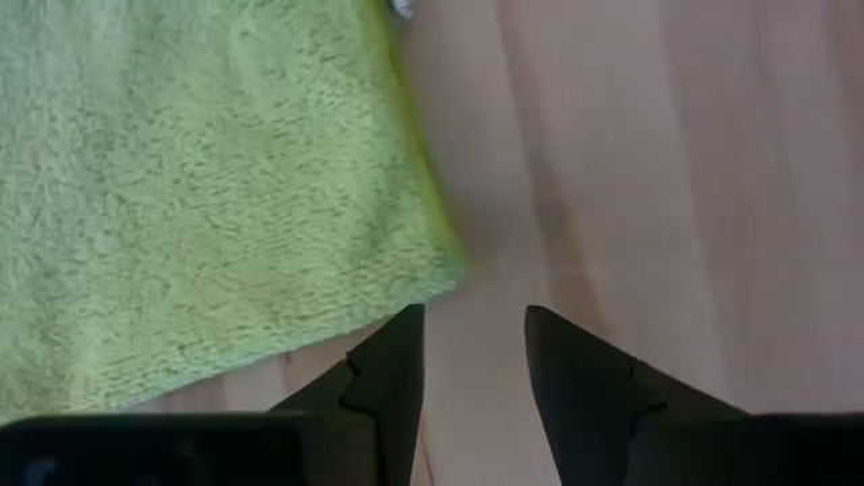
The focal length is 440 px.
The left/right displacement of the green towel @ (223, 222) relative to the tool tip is 3.0 inches to the left.
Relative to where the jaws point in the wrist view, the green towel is 0.6 inches up.
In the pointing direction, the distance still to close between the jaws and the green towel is 1.3 inches.
